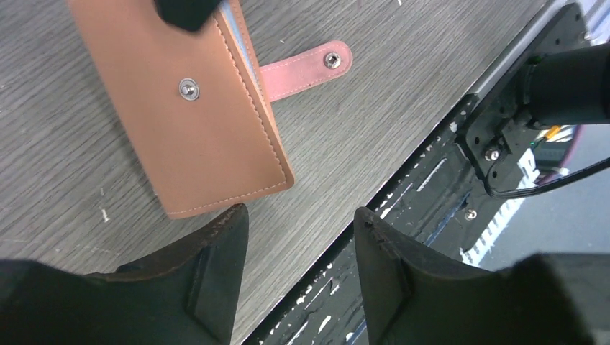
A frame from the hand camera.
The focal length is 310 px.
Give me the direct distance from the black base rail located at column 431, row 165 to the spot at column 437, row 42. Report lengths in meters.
Close to 0.097 meters.
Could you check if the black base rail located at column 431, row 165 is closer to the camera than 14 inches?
Yes.
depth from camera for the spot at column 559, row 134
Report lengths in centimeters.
Maybe 32.8 centimeters.
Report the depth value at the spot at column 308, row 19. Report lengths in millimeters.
Roughly 194 millimeters from the viewpoint.
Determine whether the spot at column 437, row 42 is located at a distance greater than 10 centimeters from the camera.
Yes.
